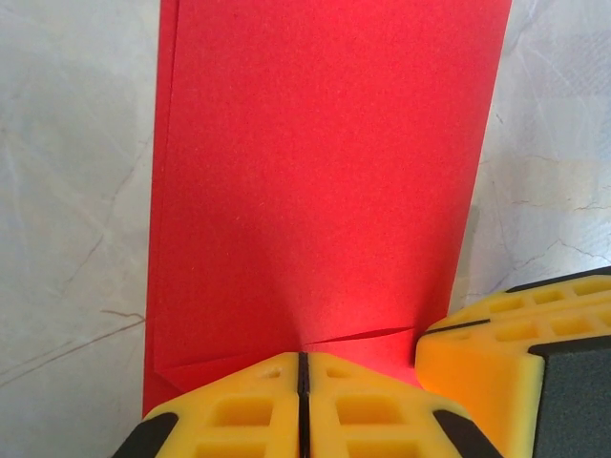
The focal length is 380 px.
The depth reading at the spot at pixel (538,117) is 13.2 cm.
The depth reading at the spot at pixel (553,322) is 9.7 cm.
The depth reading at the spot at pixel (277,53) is 7.3 cm.
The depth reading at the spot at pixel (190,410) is 6.3 cm.
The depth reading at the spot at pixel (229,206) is 7.5 cm.
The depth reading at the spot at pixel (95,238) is 6.3 cm.
